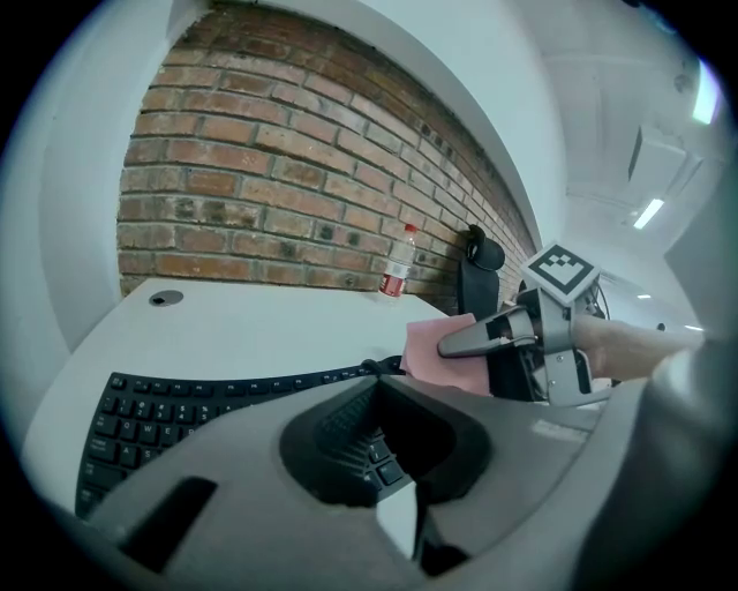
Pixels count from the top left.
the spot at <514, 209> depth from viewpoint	95.6 centimeters
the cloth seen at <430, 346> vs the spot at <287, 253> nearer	the cloth seen at <430, 346>
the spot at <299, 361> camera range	20.7 centimeters
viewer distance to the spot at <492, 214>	80.7 centimeters
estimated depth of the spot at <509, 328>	14.6 centimeters
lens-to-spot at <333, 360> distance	22.9 centimeters
